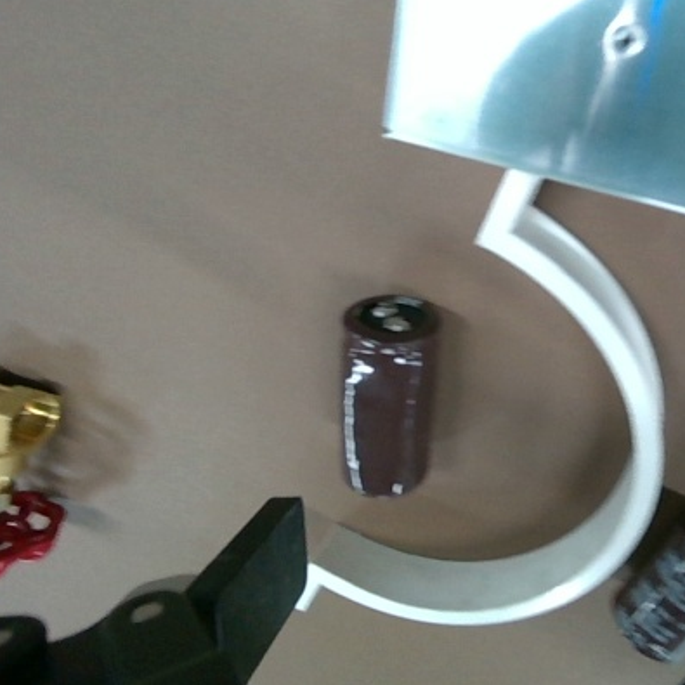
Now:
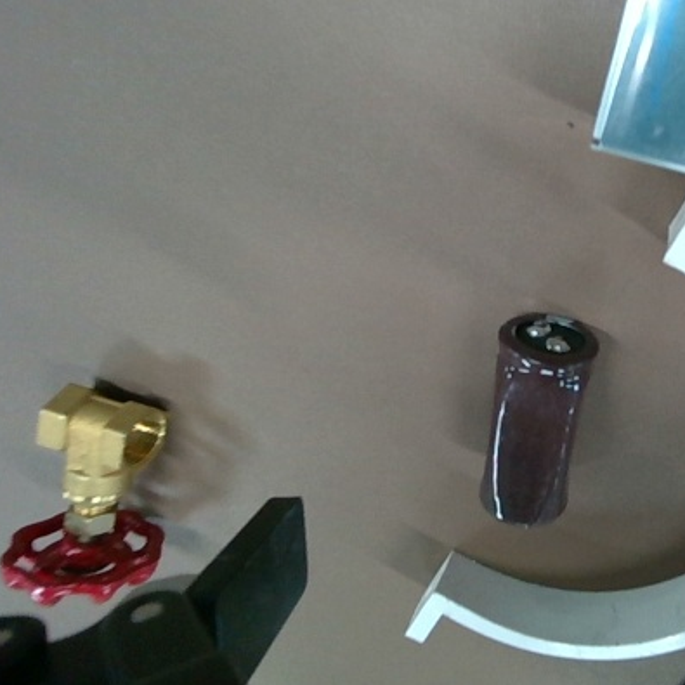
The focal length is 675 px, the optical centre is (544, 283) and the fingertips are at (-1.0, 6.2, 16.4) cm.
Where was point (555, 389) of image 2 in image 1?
[398, 367]
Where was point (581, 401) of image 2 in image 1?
[435, 378]
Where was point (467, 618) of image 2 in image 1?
[343, 587]
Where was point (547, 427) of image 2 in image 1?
[393, 403]
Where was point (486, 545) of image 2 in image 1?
[365, 518]
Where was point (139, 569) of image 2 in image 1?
[34, 546]
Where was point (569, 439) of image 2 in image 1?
[420, 414]
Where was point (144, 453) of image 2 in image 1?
[35, 435]
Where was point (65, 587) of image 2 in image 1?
out of view
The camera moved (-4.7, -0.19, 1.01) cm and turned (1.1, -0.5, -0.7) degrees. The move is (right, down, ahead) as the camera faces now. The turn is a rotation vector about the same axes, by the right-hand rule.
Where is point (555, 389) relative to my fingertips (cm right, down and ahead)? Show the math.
In image 1: (398, 367)
Lens distortion: small
Corrected for the turn = (398, 367) rotated by (-1.1, 0.5, 0.7) degrees = (403, 378)
Shift in x = 403 - 555 = -152 px
Pixels from centre = 403 - 544 = -141 px
Depth = (focal length · move right - pixels from centre · move ahead) / shift = (675 · (-4.7) - (-141) · 1.01) / (-152) = (-3172.5 - (-142.41)) / (-152) = -3030.09 / (-152) = 19.9 cm
Right of the camera = (x - centre x) · depth / focal length = (555 - 544) · 19.9 / 675 = 0.3 cm
Down from the camera = (y - centre y) · depth / focal length = (389 - 283) · 19.9 / 675 = 3.1 cm
Offset = (right, down, depth) - fingertips = (0.3, 3.1, 19.9) - (-1.0, 6.2, 16.4) = (1.3, -3.1, 3.5) cm
Between the fingers? no
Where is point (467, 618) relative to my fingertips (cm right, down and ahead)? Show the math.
In image 1: (343, 587)
Lens distortion: small
Corrected for the turn = (343, 587) rotated by (-1.1, 0.5, 0.7) degrees = (344, 599)
Shift in x = 344 - 467 = -123 px
Pixels from centre = 344 - 544 = -200 px
Depth = (focal length · move right - pixels from centre · move ahead) / shift = (675 · (-4.7) - (-200) · 1.01) / (-123) = (-3172.5 - (-202)) / (-123) = -2970.5 / (-123) = 24.2 cm
Right of the camera = (x - centre x) · depth / focal length = (467 - 544) · 24.2 / 675 = -2.8 cm
Down from the camera = (y - centre y) · depth / focal length = (618 - 283) · 24.2 / 675 = 12.0 cm
Offset = (right, down, depth) - fingertips = (-2.8, 12.0, 24.2) - (-1.0, 6.2, 16.4) = (-1.8, 5.8, 7.8) cm
Between the fingers? no
